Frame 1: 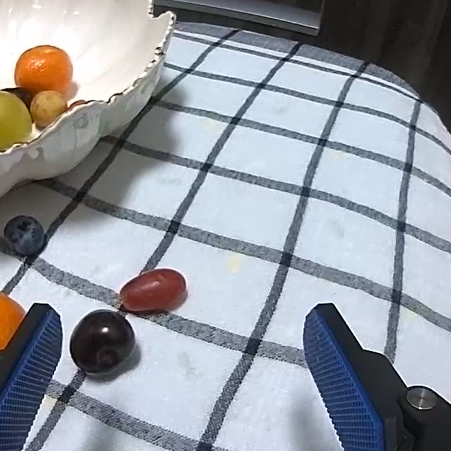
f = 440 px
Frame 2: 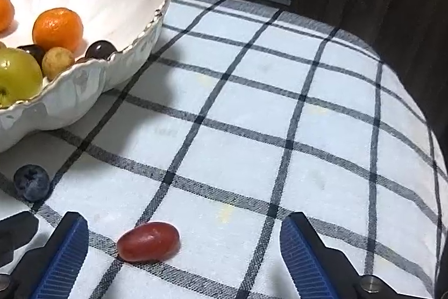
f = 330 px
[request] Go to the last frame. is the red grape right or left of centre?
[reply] Left.
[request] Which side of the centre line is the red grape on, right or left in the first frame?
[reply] Left.
